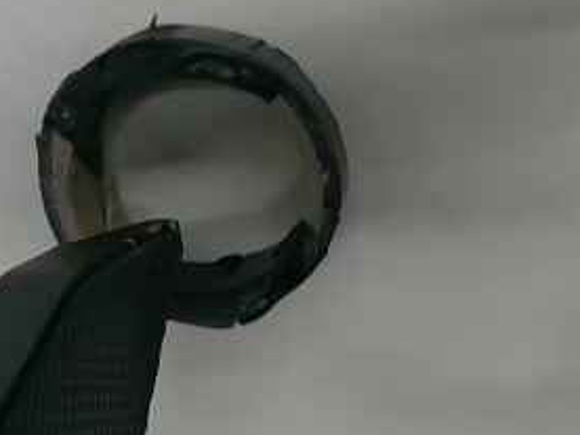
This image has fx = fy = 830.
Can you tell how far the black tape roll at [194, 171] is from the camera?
approximately 12.0 cm

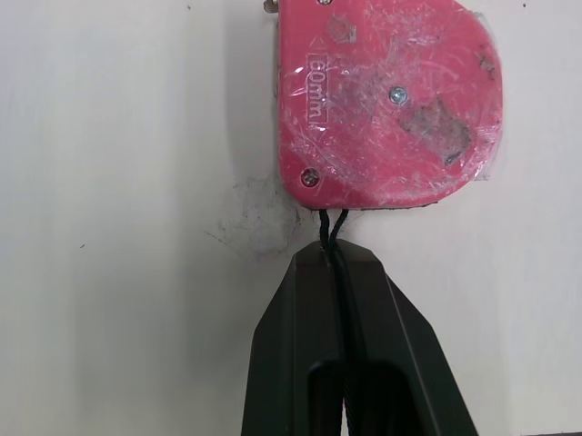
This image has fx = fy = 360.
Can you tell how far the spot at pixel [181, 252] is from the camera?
approximately 10.4 cm

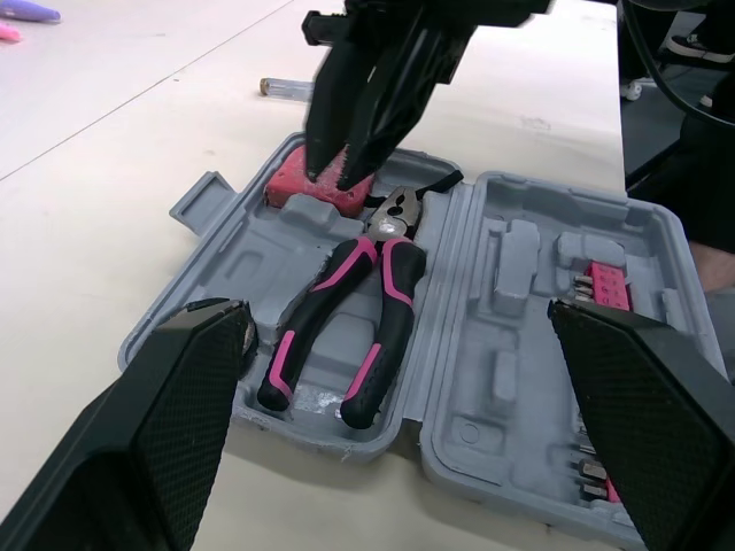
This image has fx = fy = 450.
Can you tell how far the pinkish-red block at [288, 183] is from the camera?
approximately 27.0 cm

